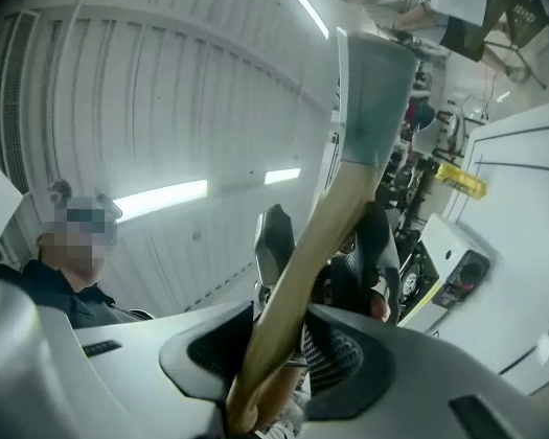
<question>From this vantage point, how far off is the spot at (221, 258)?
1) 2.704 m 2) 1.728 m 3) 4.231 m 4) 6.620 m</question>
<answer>1) 2.704 m</answer>
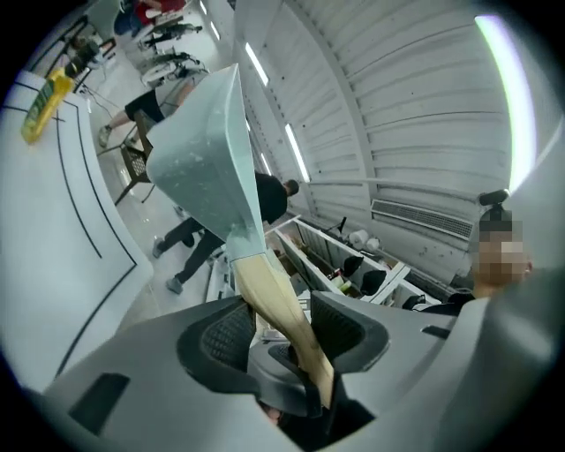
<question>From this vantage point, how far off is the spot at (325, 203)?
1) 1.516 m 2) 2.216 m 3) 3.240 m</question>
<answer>3) 3.240 m</answer>
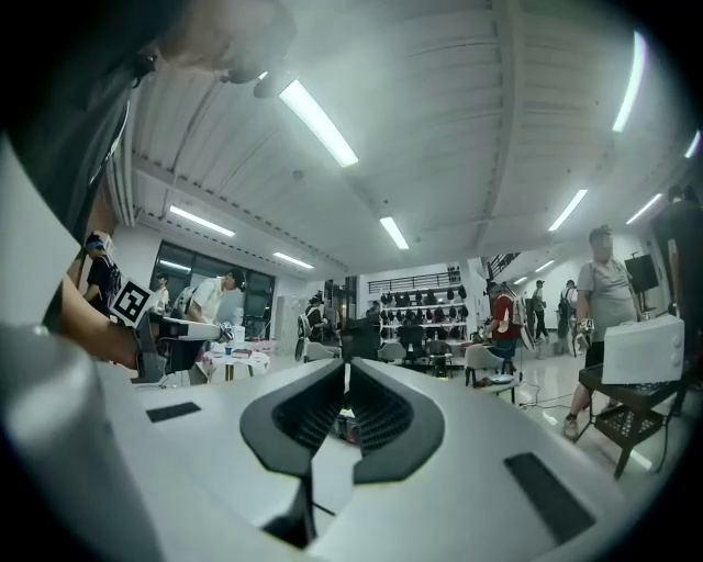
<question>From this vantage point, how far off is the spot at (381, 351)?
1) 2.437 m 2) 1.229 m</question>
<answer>1) 2.437 m</answer>
